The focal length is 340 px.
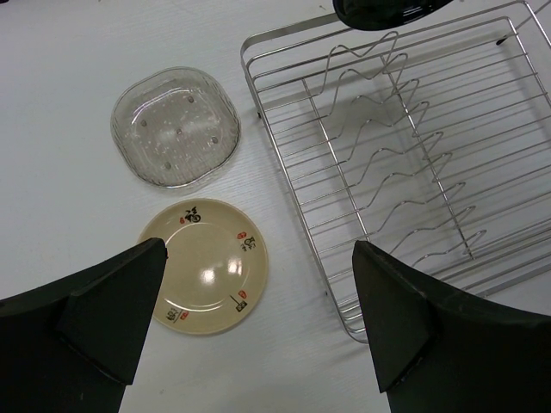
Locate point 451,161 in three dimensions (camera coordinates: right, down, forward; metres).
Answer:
(0.239, -0.063, 0.438)

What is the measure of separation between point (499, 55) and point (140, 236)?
539 millimetres

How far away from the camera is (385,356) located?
0.351ft

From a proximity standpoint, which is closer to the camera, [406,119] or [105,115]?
[105,115]

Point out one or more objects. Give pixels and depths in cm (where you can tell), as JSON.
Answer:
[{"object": "see-through plate", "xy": [174, 126]}, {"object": "counter", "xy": [69, 51], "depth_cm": 42.6}, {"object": "cream-yellow plate", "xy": [204, 264], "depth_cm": 39.1}]

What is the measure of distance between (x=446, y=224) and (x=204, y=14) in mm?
419

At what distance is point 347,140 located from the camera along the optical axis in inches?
16.99

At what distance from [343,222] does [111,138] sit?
0.301m

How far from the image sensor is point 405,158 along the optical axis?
0.434 metres

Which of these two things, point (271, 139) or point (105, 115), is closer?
point (271, 139)

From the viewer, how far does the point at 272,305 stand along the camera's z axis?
1.288 feet

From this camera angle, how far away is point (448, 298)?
3.20 inches

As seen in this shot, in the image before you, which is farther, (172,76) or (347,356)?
(172,76)

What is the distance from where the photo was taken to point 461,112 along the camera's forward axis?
0.451 m

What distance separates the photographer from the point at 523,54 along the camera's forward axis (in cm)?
47.2

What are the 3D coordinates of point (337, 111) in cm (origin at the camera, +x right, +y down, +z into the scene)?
(8.9, -12.7, 43.7)

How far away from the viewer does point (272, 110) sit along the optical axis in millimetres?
432

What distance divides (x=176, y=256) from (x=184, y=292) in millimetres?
41
